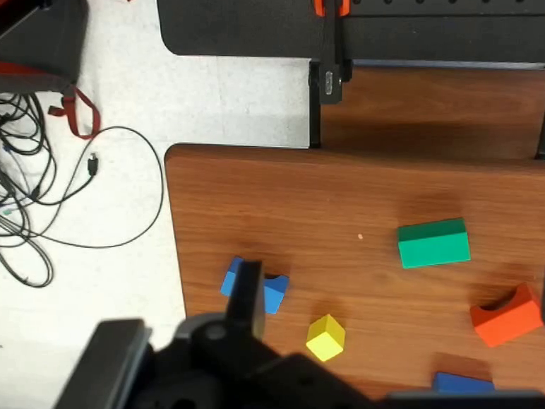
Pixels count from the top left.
### Compute the depth of point x=140, y=80 in camera coordinates.
a. 223 centimeters b. 129 centimeters c. 75 centimeters
b.

### Compute the depth of point x=454, y=193 in camera coordinates.
a. 46 centimeters b. 78 centimeters c. 26 centimeters d. 15 centimeters
a.

### Compute the depth of point x=176, y=284 in camera coordinates.
a. 284 centimeters b. 156 centimeters
b.

### Compute the depth of point x=40, y=336 in camera coordinates.
a. 856 centimeters b. 396 centimeters c. 85 centimeters d. 183 centimeters
d.

### Compute the depth of point x=277, y=140 in camera coordinates.
a. 128 centimeters b. 270 centimeters c. 29 centimeters d. 61 centimeters
a.

### Compute the depth of point x=26, y=49 in camera coordinates.
a. 269 centimeters b. 26 centimeters c. 56 centimeters d. 123 centimeters
d.

### I want to know how far point x=141, y=268 is from the camera.
a. 809 centimeters b. 468 centimeters c. 156 centimeters d. 271 centimeters
c.

